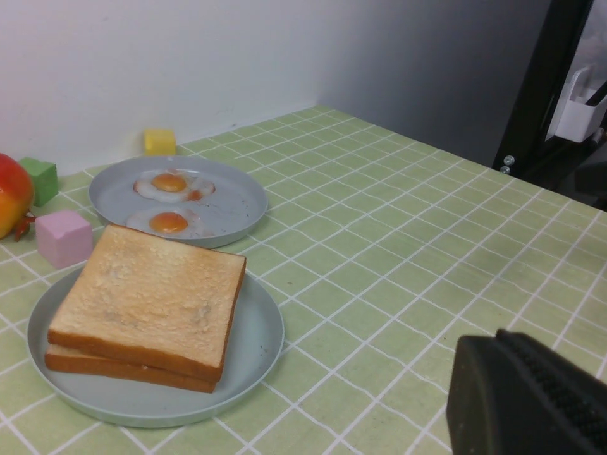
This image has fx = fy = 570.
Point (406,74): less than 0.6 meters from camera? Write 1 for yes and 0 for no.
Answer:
0
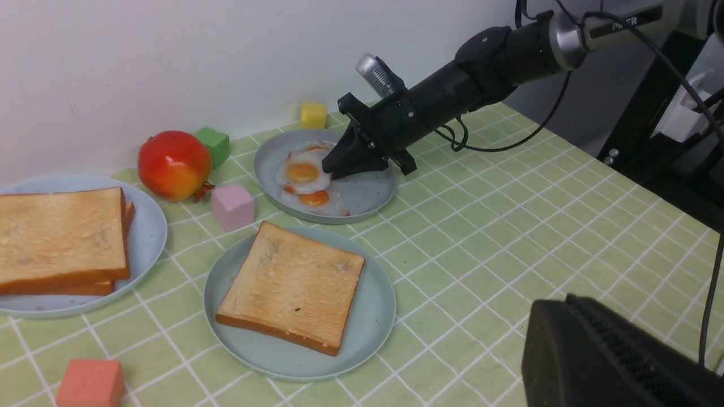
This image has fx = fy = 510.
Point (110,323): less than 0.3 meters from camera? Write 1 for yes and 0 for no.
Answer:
0
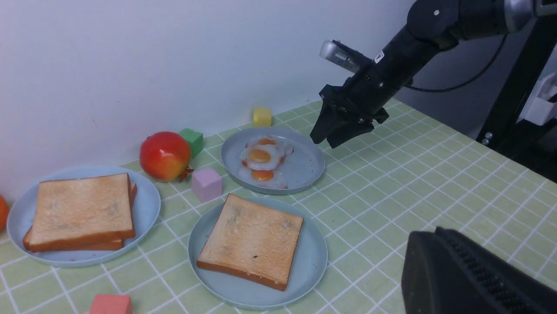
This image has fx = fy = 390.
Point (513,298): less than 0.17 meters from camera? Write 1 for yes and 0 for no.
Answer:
1
